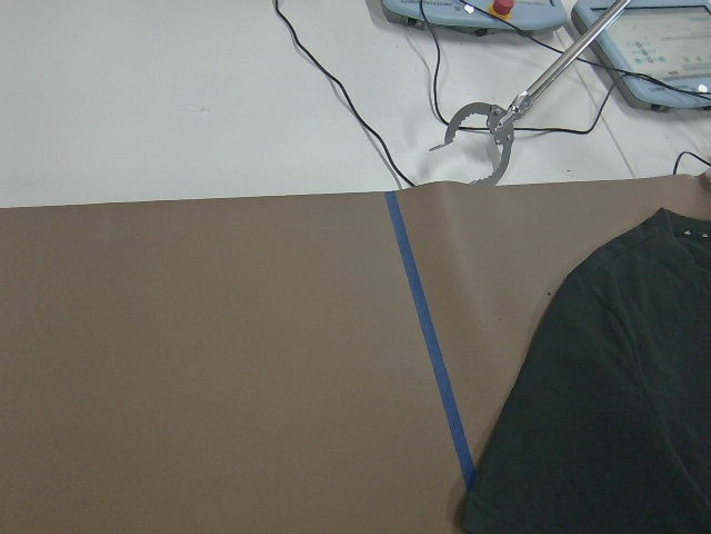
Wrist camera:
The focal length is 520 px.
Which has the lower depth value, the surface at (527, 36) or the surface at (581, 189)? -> the surface at (581, 189)
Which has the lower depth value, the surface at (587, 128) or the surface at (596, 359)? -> the surface at (596, 359)
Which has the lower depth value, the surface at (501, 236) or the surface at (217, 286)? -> the surface at (217, 286)
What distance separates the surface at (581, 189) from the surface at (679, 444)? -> 9.8 in
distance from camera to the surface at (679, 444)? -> 15.9 in
